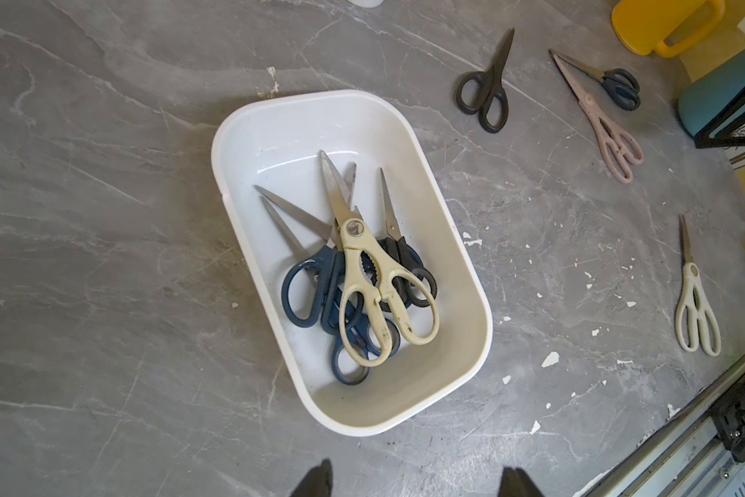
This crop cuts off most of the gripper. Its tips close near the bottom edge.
The end effector points straight at the white storage box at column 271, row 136 after shifting 11.6cm to the left and 6.5cm up.
Along the gripper's pointing direction, the white storage box lies ahead of the fingertips by 25.1cm.
